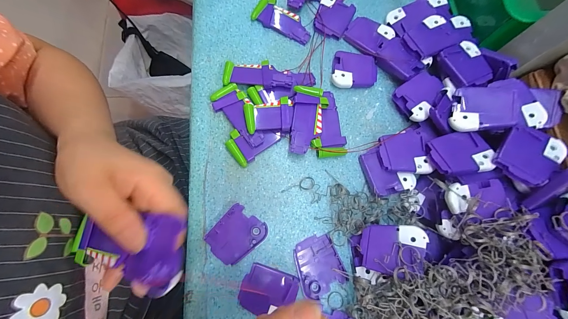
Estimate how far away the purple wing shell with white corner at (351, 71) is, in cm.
33.0
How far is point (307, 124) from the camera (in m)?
0.298
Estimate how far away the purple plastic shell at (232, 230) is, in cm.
27.8
